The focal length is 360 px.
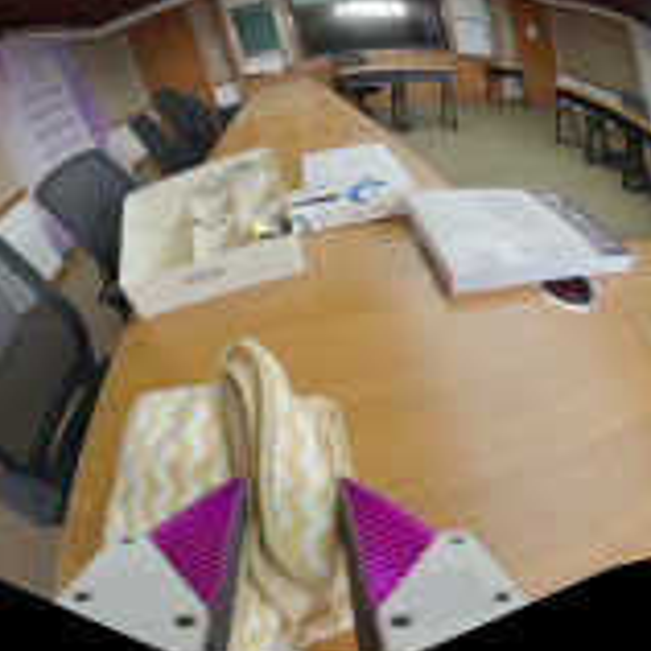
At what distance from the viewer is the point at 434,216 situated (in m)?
0.425

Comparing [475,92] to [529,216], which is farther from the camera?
[475,92]

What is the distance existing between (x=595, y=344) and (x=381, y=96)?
17.005 ft

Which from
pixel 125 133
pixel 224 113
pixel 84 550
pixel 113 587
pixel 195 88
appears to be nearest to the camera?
pixel 113 587

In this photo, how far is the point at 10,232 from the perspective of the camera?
1722 millimetres

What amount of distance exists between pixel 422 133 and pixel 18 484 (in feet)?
13.142

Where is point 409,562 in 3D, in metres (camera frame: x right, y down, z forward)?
(0.026, 0.067, 0.085)

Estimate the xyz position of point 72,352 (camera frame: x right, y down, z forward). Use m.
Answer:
(-0.670, 0.063, 0.786)

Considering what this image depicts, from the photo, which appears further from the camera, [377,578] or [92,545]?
[92,545]

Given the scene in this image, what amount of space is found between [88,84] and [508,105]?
20.785 ft

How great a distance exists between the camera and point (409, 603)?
0.216ft

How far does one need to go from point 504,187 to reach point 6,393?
280.2cm

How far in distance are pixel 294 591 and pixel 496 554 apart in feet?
0.454

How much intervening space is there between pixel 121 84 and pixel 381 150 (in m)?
5.349

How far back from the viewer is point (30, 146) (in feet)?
6.621

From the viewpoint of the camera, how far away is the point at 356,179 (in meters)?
0.551

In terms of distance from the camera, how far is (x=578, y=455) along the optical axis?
0.209 meters

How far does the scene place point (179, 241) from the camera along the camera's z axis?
0.441 m

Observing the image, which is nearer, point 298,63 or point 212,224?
point 212,224

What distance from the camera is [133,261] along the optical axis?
0.415 metres

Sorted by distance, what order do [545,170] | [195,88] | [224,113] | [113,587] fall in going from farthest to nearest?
1. [195,88]
2. [545,170]
3. [224,113]
4. [113,587]

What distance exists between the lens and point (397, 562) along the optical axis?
0.085 m

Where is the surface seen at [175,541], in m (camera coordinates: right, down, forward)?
(-0.045, 0.066, 0.089)
